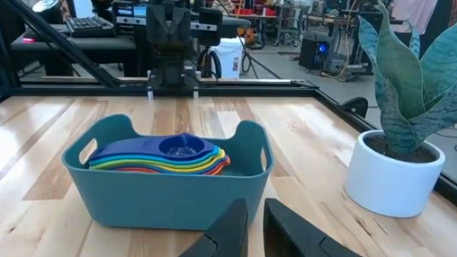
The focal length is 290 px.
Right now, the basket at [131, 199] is 7.9 in from the gripper tips.
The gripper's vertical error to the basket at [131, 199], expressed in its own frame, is 3.0 in down.
